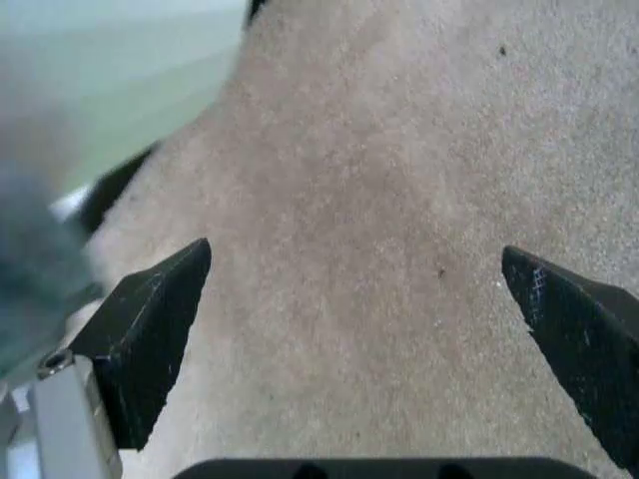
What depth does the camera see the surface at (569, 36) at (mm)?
317

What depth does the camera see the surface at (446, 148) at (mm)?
357

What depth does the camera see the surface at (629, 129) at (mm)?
283

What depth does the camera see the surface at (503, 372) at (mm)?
297

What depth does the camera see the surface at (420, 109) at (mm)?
378

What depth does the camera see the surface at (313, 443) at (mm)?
372

